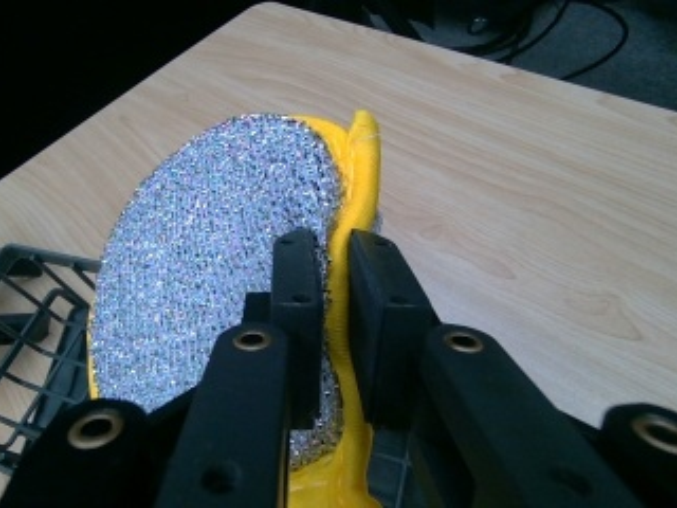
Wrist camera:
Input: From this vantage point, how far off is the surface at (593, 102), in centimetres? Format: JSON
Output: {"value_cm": 35.5}
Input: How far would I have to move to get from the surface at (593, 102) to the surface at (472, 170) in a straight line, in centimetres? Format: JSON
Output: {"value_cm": 10.8}
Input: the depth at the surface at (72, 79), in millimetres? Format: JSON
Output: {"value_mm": 639}
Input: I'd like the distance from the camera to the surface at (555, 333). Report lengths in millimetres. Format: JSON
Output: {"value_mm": 257}
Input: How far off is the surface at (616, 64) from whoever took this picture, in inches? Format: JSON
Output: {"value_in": 52.3}
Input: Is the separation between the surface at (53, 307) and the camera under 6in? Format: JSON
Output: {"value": false}
